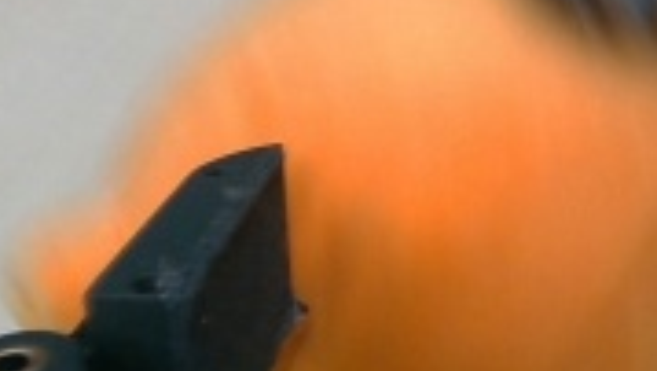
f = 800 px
[request] Find the depth of the point at (328, 314). [metres] Tell me briefly.
[reply] About 0.100 m from the camera.
[request] Which lies at a shorter distance from the camera: the point at (163, 277) or the point at (280, 317)? Answer in a sentence.
[reply] The point at (163, 277) is the nearer one.
[request] Estimate the true distance between the point at (163, 277) and the point at (475, 148). [metres] Tell me briefly.
[reply] Estimated: 0.057 m.
[request] How much distance separates the camera from the point at (493, 306) in metres? Tell me briefly.
[reply] 0.092 m, roughly.
[request] Determine the additional camera distance of the point at (475, 148) over the point at (629, 273). [metres] Tell me briefly.
[reply] Around 0.023 m, I think.
[request] Find the depth of the point at (200, 178). [metres] Answer in a sentence.
[reply] The depth is 0.092 m.
[request] How far apart are the point at (493, 306) and the point at (200, 178) in real space, point to point in metres? Tell me briefly.
[reply] roughly 0.036 m
